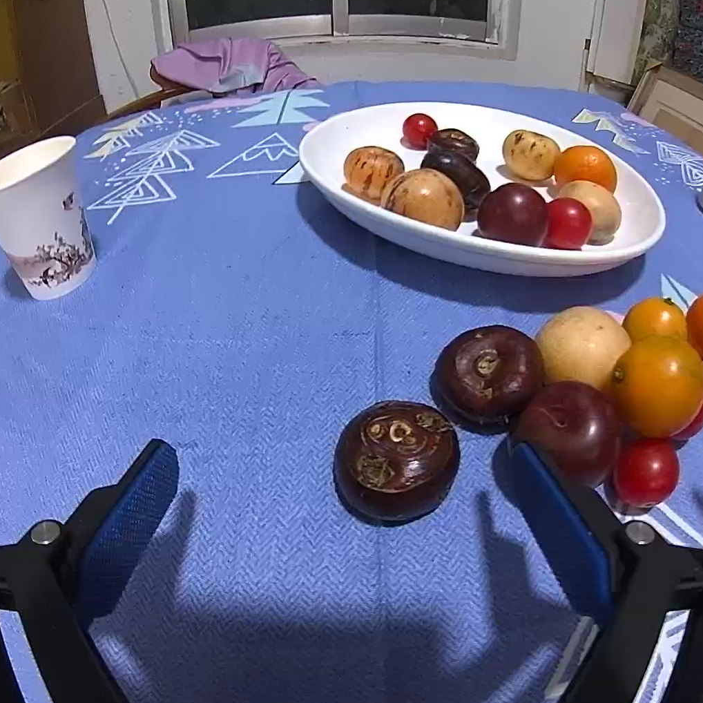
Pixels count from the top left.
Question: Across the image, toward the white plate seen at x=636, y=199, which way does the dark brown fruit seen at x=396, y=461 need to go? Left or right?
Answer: right

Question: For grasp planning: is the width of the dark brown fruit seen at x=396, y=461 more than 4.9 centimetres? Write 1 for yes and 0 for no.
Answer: 0

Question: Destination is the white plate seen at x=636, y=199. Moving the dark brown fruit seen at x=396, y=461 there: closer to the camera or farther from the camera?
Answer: farther

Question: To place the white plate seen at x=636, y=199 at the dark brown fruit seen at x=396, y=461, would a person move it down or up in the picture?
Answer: down

